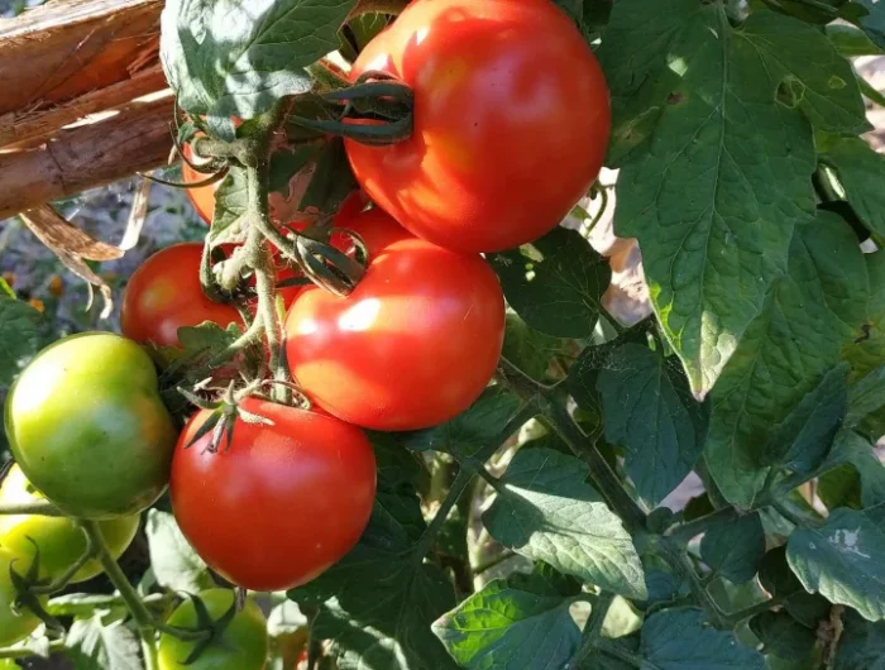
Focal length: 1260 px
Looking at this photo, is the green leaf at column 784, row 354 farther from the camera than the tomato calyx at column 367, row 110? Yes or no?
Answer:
yes
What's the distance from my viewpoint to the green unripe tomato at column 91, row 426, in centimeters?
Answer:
Relative to the camera, the green unripe tomato at column 91, row 426 sits at a depth of 40.3 centimeters.
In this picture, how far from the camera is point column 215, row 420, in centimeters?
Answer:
Seen from the camera, point column 215, row 420 lies at a depth of 38.3 centimeters.
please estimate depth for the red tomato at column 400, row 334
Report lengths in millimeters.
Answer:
Measured from the camera, the red tomato at column 400, row 334 is 380 millimeters away.
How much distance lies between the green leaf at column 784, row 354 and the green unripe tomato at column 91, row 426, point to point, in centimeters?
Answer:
The distance separating the green leaf at column 784, row 354 and the green unripe tomato at column 91, row 426 is roughly 22.9 centimeters.
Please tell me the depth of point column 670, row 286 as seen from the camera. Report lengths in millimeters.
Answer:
The z-distance from the camera to point column 670, row 286 is 368 millimeters.
